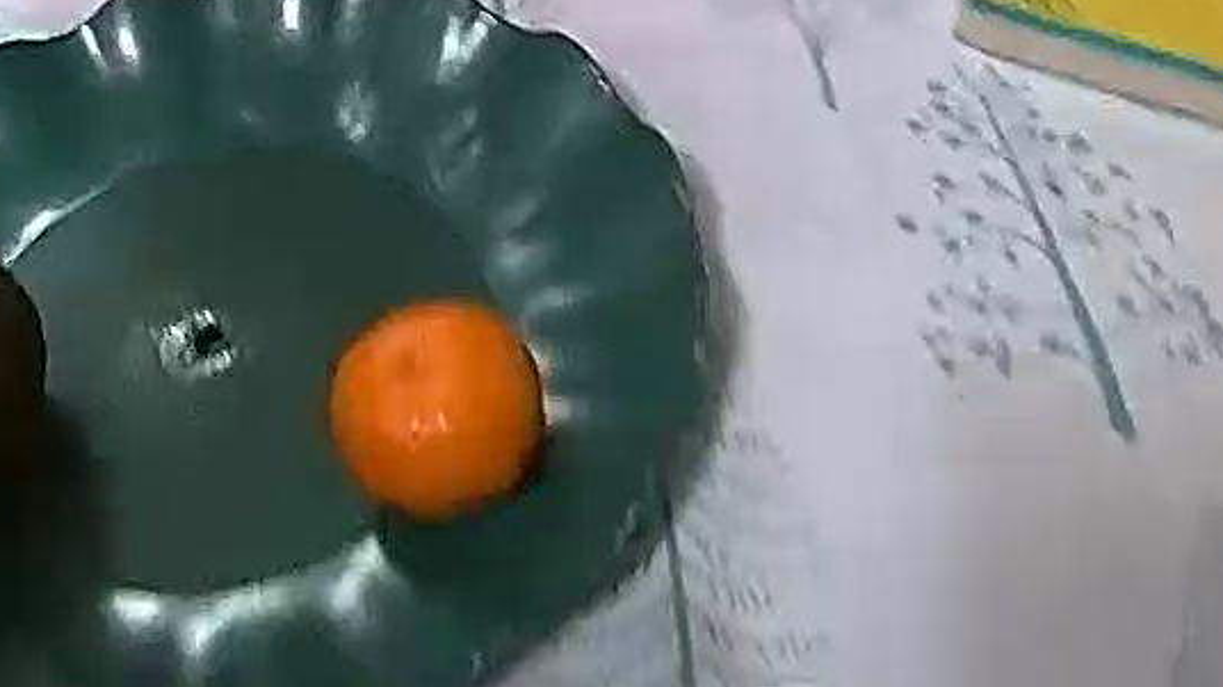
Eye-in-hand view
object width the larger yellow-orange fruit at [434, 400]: 45 millimetres
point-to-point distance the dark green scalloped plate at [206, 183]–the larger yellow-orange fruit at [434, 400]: 121 millimetres
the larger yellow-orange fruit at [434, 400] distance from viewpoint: 288 millimetres
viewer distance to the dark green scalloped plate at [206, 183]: 376 millimetres
